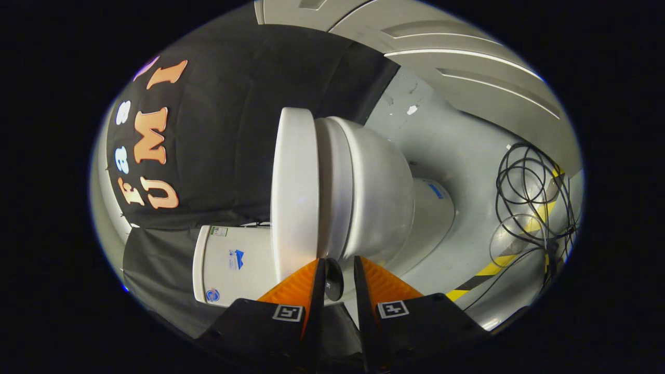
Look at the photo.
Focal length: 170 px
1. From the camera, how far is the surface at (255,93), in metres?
0.625 m
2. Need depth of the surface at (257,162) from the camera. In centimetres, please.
97.9 cm
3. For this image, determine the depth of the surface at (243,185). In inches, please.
42.5 in
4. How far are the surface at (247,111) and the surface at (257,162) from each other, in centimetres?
38.7 cm
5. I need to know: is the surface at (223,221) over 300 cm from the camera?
no
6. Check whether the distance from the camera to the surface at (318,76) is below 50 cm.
no
